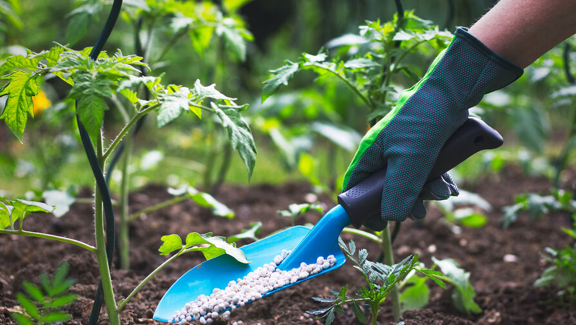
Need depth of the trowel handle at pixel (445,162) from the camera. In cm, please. I'd estimate 57.2 cm.
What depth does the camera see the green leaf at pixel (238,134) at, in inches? The camera is 20.3 in from the green leaf at pixel (238,134).
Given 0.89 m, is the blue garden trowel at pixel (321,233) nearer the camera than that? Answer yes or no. yes
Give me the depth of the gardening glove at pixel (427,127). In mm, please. About 554 mm from the camera.
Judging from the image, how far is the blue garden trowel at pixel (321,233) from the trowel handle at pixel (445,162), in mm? That's roughly 120 mm.
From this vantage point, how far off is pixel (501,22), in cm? Maybe 54.2 cm.
